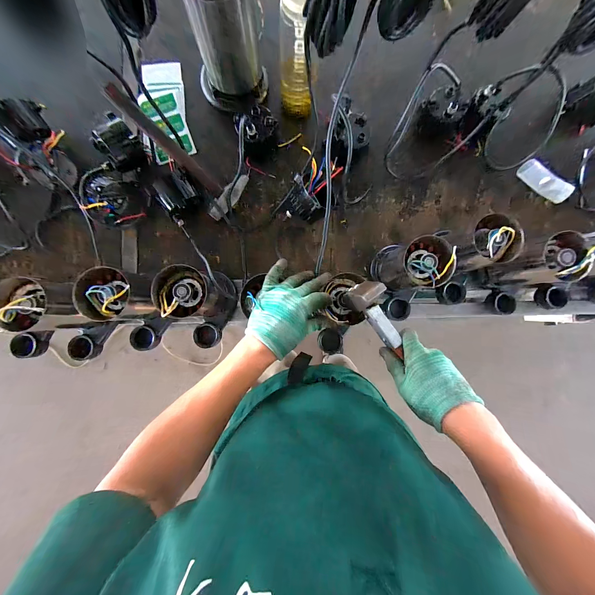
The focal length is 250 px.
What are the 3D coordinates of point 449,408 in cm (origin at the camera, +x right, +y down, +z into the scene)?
(18.8, 13.8, 31.3)

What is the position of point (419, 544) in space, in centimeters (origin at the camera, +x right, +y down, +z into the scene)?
(8.6, 17.5, 17.9)

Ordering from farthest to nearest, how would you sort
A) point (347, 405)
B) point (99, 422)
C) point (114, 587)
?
point (99, 422) → point (347, 405) → point (114, 587)

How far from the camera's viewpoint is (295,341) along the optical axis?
383 millimetres

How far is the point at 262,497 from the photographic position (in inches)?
8.27

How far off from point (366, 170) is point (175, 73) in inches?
20.42

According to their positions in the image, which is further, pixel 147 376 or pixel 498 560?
pixel 147 376

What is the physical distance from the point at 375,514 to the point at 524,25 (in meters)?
0.86

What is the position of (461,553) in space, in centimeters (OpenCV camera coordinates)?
(11.8, 18.4, 18.2)

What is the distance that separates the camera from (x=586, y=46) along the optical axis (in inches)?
12.22

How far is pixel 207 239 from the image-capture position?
57.9cm

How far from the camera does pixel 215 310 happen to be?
0.57m

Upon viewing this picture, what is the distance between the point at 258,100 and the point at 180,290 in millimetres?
472

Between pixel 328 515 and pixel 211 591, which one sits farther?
pixel 328 515

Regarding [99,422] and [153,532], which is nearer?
[153,532]

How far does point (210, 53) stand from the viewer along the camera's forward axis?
0.49m

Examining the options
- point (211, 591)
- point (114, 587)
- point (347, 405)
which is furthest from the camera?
point (347, 405)

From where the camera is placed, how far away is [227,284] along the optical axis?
1.883 ft

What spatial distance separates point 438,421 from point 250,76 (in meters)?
0.72

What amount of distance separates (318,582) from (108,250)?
661 millimetres

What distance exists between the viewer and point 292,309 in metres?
0.37

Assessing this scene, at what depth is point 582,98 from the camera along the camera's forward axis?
0.60 meters

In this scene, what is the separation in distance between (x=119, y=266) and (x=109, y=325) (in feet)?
0.46
